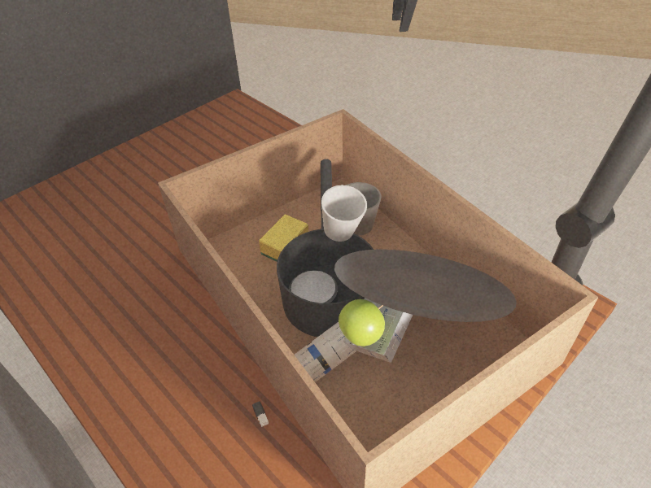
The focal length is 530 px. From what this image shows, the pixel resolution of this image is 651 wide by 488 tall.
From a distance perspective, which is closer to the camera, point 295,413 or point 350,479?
point 350,479

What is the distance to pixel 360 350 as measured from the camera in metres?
0.781

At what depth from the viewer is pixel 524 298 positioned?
84.8 centimetres

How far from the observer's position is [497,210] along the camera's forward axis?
233.2cm

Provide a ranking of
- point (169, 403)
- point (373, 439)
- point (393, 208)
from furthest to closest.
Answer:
point (393, 208)
point (169, 403)
point (373, 439)

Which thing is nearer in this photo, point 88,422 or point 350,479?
point 350,479

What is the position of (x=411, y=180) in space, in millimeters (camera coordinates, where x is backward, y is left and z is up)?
(-971, -156, 116)

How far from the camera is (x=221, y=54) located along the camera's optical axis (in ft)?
4.570

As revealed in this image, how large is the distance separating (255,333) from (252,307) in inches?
2.24

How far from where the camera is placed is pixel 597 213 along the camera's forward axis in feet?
2.581

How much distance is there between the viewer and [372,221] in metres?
1.045

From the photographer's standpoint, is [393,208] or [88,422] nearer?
[88,422]

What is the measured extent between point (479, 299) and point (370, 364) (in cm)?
20.5

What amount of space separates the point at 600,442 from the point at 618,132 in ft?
4.081

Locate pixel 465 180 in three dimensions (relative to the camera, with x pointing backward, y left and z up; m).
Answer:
(-2.478, -0.653, 0.293)

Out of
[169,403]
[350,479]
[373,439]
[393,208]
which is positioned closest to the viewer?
[350,479]

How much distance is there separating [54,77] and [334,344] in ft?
2.734

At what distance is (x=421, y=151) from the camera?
2646mm

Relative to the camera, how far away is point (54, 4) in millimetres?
1053

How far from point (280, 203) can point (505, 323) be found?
50.9cm

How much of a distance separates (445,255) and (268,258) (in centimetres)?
33.4

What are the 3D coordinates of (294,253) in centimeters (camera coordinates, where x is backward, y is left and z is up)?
(-94.8, 5.4, -1.7)

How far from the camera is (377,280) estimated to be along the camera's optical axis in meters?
0.807
